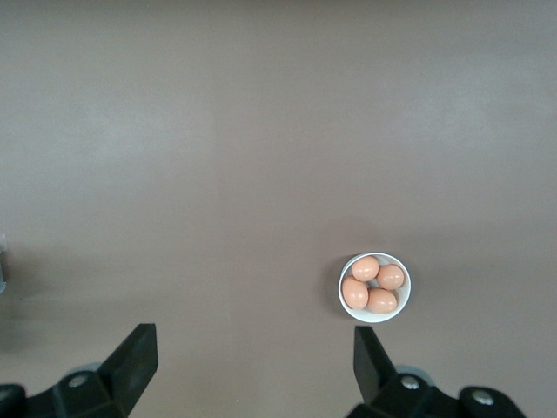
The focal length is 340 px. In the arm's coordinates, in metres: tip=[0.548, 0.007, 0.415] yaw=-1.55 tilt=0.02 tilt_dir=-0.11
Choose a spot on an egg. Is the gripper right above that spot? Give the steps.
Egg: at (354, 291)
Where the gripper would land: (271, 221)
Error right in the image ≈ 0.134 m
Error up in the image ≈ -0.111 m
Image right, in the arm's axes = (cos(yaw), sin(yaw)) = (cos(-1.55), sin(-1.55)) = (0.021, -1.000)
Image up, in the arm's axes = (-sin(yaw), cos(yaw)) = (1.000, 0.021)
Move = error right × image right + error up × image up = 0.134 × (0.021, -1.000) + (-0.111) × (1.000, 0.021) = (-0.108, -0.136) m
Target = tip + move = (0.548, 0.007) + (-0.108, -0.136) = (0.440, -0.129) m
Length of the move = √((-0.108)² + (-0.136)²) = 0.174 m
Lined up (within 0.02 m)? 0.174 ≥ 0.02, so no
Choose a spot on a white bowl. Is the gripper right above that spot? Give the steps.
White bowl: at (364, 315)
Where the gripper would land: (271, 221)
Error right in the image ≈ 0.151 m
Error up in the image ≈ -0.154 m
Image right, in the arm's axes = (cos(yaw), sin(yaw)) = (cos(-1.55), sin(-1.55)) = (0.021, -1.000)
Image up, in the arm's axes = (-sin(yaw), cos(yaw)) = (1.000, 0.021)
Move = error right × image right + error up × image up = 0.151 × (0.021, -1.000) + (-0.154) × (1.000, 0.021) = (-0.151, -0.154) m
Target = tip + move = (0.548, 0.007) + (-0.151, -0.154) = (0.397, -0.147) m
Length of the move = √((-0.151)² + (-0.154)²) = 0.216 m
Lined up (within 0.02 m)? 0.216 ≥ 0.02, so no
